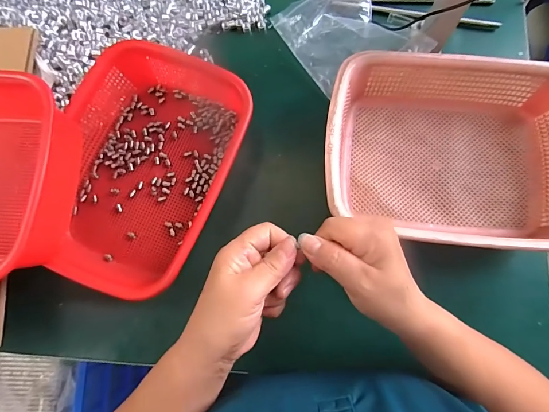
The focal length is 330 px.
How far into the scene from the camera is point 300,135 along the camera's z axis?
455 mm

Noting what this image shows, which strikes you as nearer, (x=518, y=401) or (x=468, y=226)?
(x=518, y=401)

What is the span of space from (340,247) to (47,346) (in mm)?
404

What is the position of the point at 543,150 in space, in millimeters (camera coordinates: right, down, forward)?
(347, -72, 415)

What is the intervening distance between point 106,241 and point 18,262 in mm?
141

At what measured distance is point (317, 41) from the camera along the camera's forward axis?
1.529 feet

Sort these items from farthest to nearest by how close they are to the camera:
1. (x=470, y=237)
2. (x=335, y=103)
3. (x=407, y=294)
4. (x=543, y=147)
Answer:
(x=543, y=147) → (x=335, y=103) → (x=470, y=237) → (x=407, y=294)

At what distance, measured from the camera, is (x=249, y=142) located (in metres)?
0.465

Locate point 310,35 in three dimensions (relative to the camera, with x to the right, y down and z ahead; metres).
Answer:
(0.051, -0.239, 0.464)

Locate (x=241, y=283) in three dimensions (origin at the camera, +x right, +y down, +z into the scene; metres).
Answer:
(-0.025, 0.059, 0.255)

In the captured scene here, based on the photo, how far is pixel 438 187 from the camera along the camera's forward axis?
425 millimetres

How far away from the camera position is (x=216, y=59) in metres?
0.497

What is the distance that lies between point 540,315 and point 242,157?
41.7 centimetres

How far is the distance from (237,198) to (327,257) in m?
0.226

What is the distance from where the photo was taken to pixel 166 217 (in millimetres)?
439

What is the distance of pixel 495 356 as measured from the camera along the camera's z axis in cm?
29.6

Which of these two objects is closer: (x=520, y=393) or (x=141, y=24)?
(x=520, y=393)

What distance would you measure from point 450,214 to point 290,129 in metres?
0.238

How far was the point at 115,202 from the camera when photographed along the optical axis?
0.448 metres

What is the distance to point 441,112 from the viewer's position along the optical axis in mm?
451

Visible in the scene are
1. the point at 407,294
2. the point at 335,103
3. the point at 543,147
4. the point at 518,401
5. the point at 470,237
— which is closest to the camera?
the point at 407,294

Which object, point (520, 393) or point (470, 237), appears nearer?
point (520, 393)

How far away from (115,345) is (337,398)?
0.976ft
